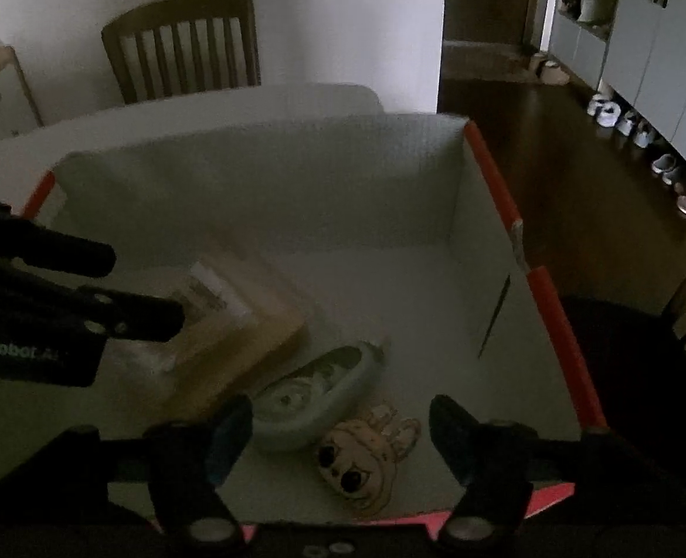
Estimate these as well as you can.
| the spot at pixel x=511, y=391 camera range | 0.2 metres. |
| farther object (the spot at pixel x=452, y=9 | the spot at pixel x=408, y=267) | The spot at pixel x=452, y=9. |
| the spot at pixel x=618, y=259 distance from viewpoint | 1.3 metres. |
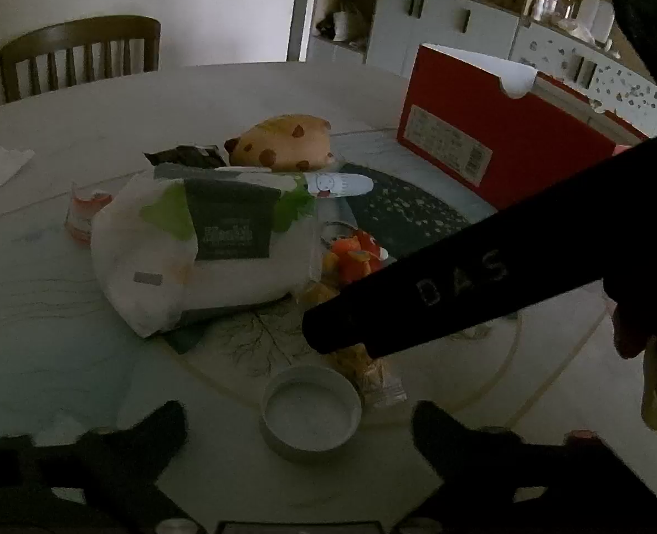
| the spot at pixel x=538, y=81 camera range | 0.5 metres. |
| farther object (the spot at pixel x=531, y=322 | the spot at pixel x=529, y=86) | The spot at pixel x=529, y=86. |
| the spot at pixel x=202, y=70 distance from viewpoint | 0.5 metres. |
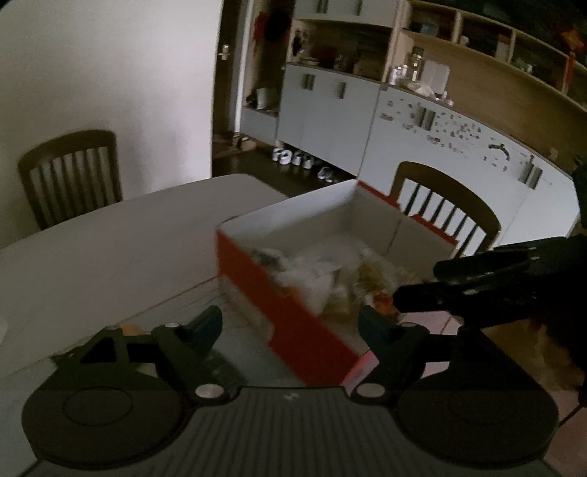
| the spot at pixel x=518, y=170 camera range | 1.2 metres. |
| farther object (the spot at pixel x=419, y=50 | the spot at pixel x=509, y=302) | The spot at pixel x=419, y=50. |
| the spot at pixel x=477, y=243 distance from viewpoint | 1.6 metres. |
